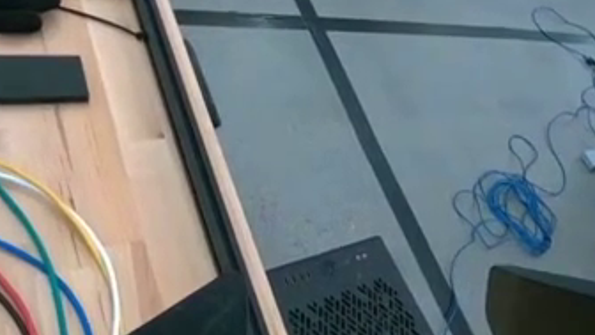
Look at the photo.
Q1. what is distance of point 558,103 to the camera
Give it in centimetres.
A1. ~249.8 cm

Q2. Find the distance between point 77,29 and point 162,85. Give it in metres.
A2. ~0.104 m

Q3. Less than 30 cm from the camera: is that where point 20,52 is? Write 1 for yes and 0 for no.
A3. 0

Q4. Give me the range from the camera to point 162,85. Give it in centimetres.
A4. ~58.6 cm

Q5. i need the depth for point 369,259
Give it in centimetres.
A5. ~89.7 cm

